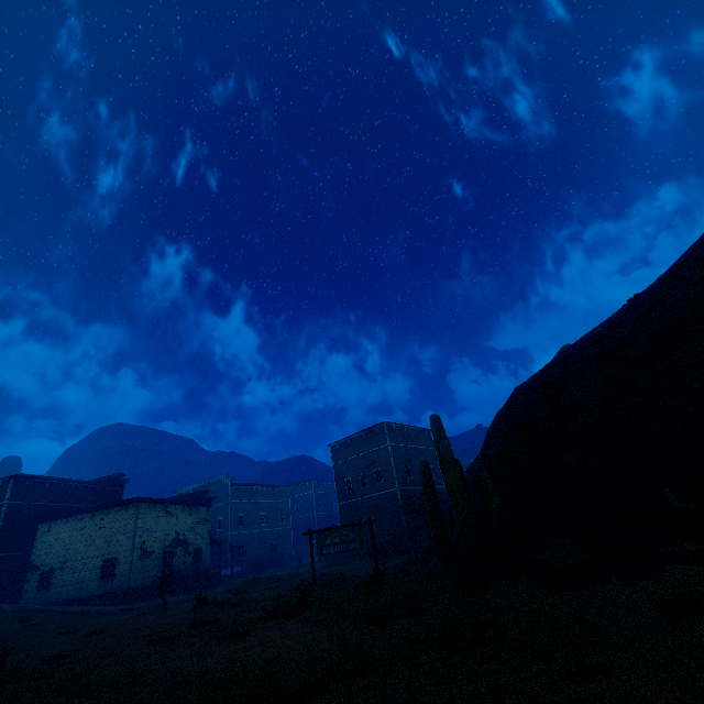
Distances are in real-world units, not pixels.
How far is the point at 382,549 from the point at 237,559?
98.7 ft

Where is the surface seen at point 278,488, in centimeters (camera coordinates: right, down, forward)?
(-1192, 2232, 5738)

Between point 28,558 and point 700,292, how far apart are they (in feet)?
156

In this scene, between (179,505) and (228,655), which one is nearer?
(228,655)

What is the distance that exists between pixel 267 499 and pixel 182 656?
2025 inches

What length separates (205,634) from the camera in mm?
9039

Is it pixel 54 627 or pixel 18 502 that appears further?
pixel 18 502

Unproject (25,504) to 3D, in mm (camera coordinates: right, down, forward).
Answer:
(-29129, 13607, 31438)

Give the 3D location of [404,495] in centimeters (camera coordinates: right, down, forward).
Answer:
(470, 1292, 3169)

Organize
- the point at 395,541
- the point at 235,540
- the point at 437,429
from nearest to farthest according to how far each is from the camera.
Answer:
the point at 437,429
the point at 395,541
the point at 235,540

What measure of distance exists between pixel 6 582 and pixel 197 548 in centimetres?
1430

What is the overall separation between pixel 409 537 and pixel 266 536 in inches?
1200

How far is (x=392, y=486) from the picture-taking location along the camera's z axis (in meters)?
32.0

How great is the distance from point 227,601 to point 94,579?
22.0 meters

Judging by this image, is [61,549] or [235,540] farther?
[235,540]

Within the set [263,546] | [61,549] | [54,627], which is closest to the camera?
[54,627]

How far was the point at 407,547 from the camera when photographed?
97.2ft

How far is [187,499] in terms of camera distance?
38.9 m

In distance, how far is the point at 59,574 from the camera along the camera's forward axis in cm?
2827

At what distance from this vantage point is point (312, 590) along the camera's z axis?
1313cm

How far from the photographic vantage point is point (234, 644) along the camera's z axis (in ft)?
24.0

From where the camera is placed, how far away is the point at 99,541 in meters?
28.6

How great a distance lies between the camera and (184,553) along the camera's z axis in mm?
32625
